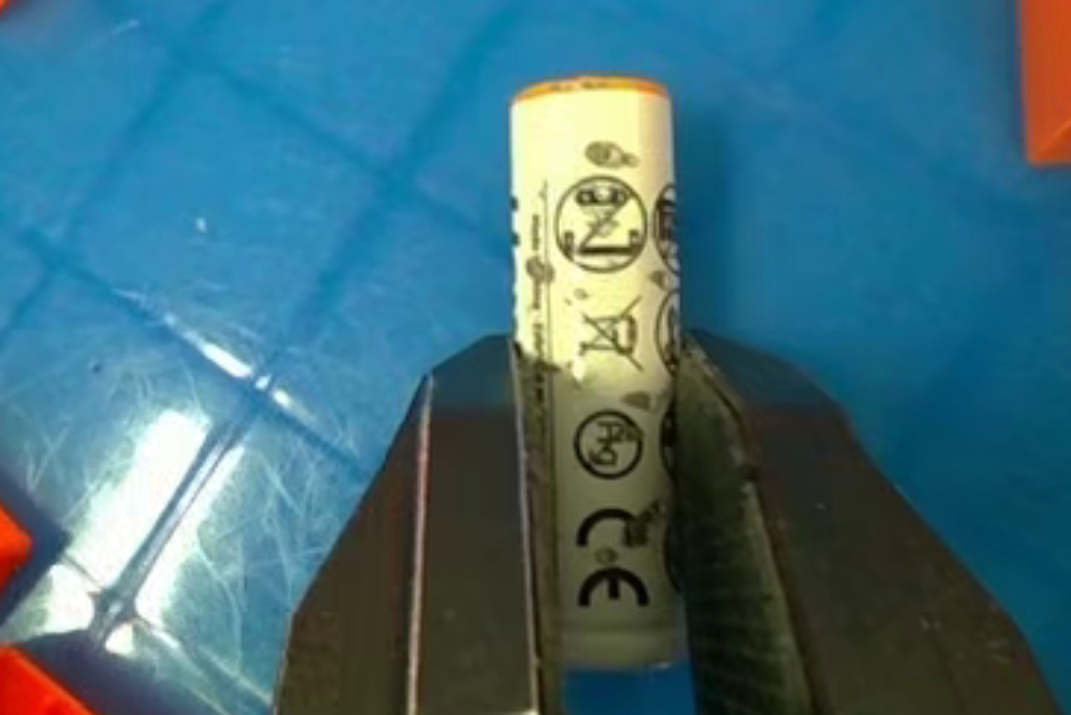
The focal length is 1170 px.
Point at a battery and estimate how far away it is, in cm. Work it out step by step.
Location: (592, 136)
Edges: (592, 77), (606, 665)
Apparent size = √((606 − 592)² + (665 − 77)²) = 588 px
Real size ≈ 4.7 cm
Depth = focal length × real size / apparent size = 1170 × 4.7 / 588 = 9.4 cm
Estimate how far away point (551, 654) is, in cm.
6.1
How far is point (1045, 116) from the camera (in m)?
0.099
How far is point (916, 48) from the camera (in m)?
0.109
